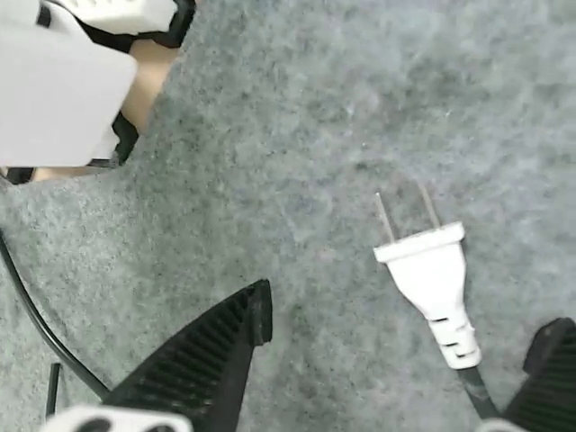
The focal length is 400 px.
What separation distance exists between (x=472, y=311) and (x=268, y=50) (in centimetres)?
10.5

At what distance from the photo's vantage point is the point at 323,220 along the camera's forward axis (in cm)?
13.6

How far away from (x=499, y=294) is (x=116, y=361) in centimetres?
15.6

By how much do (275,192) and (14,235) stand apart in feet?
0.45

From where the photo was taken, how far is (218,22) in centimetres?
14.1

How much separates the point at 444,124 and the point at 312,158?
42 millimetres

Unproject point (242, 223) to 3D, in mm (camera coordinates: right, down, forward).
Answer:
(-20, 3, 147)

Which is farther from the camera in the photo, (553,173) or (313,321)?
(313,321)

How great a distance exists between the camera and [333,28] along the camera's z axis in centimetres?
12.7

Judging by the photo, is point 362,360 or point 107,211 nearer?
point 362,360

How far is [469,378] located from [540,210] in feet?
0.18

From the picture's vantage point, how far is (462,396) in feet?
0.42

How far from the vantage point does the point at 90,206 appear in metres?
0.17

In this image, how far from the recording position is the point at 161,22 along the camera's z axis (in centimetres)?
14.5

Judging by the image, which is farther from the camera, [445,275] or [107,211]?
[107,211]

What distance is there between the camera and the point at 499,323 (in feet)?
0.40

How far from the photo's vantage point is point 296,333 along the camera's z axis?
0.476 ft

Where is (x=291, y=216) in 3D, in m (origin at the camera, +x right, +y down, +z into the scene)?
(-0.002, 0.000, 0.140)

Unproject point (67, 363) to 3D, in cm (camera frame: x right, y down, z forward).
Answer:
(-10.5, 6.7, 18.5)

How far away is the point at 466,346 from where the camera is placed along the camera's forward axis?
12.3cm

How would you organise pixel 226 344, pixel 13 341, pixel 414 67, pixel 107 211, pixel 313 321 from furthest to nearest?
pixel 13 341 > pixel 107 211 > pixel 313 321 > pixel 414 67 > pixel 226 344

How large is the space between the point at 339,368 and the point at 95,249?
0.11m

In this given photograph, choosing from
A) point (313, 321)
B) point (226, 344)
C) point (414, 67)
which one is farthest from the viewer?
point (313, 321)
